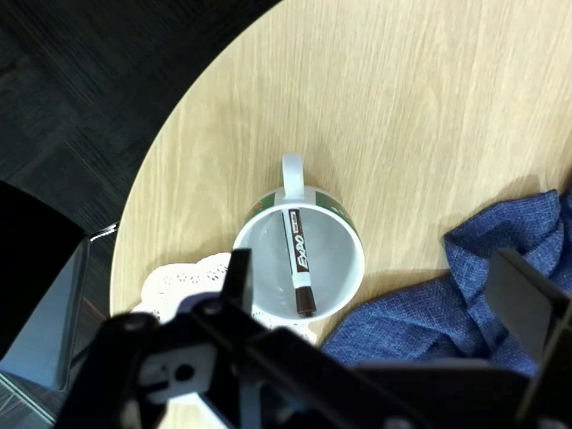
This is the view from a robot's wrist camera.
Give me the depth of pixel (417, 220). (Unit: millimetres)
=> About 470 mm from the camera.
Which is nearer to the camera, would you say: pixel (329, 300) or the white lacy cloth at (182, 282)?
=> Going with pixel (329, 300).
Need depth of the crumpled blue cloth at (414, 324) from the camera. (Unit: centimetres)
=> Maybe 48.0 cm.
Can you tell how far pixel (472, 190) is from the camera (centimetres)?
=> I'd say 45.6 cm.
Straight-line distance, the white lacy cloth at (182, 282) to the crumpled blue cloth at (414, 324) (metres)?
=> I'd say 0.267 m.
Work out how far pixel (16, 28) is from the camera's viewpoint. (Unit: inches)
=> 43.2 in.
